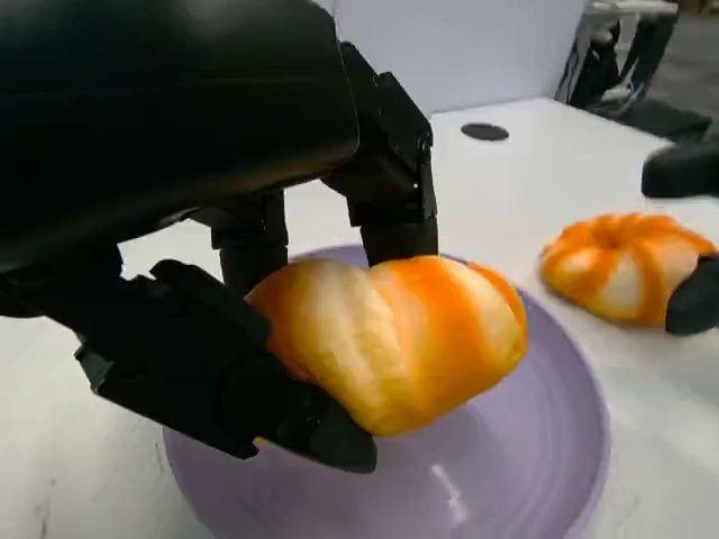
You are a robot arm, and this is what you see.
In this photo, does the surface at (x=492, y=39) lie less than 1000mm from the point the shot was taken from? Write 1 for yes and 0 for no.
1
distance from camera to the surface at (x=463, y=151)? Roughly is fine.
48cm
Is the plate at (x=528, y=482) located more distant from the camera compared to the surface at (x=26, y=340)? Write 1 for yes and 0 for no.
0
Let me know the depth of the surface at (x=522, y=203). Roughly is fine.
40cm
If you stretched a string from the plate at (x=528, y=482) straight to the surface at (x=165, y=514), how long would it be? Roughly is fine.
15cm
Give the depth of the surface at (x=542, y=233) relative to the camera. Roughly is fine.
36cm
